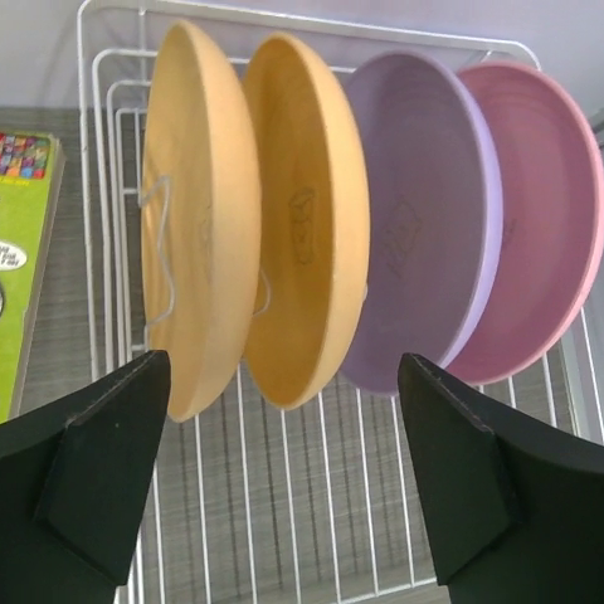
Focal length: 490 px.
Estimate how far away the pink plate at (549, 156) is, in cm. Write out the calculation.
Real size ≈ 15.7 cm
Edge pixels: (524, 367), (536, 71)
Apparent size = √((536 − 524)² + (367 − 71)²) = 296 px
Distance from the camera = focal length × real size ÷ apparent size = 490 × 15.7 ÷ 296 = 26.0 cm
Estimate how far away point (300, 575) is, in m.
0.359
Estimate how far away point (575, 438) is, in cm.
8.4
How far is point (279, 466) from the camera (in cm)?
36.7
